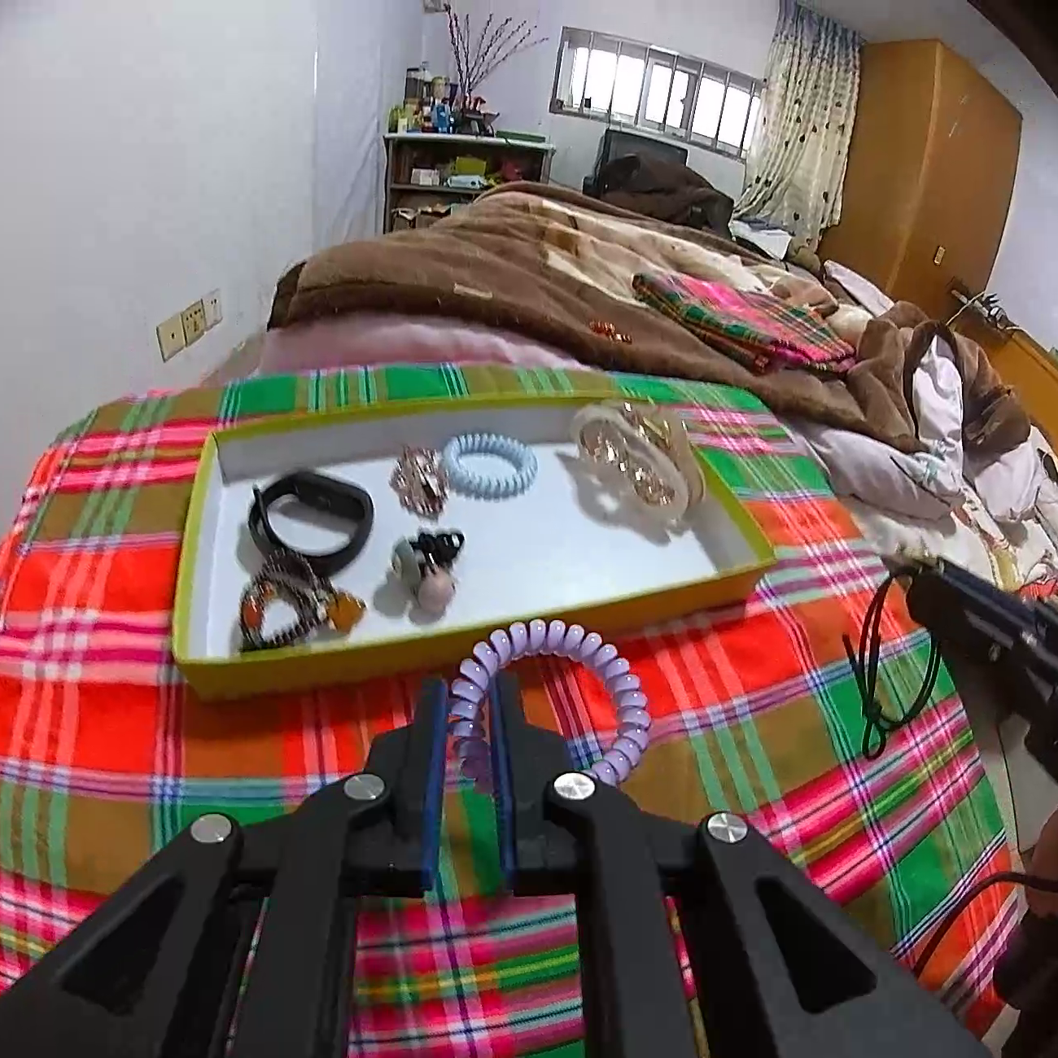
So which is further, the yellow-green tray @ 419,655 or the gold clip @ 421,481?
the gold clip
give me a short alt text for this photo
Gripper holding hair tie in bedroom
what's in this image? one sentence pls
A black gripper holds a coiled hair tie in front of a shallow box of hair accessories and bands on a plaid cloth, with a messy bed and a window behind.
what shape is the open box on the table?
It's a shallow rectangle.
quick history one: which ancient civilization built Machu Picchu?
Machu Picchu was built by the Inca.
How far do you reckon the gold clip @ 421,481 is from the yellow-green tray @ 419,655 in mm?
114 millimetres
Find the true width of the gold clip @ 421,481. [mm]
33 millimetres
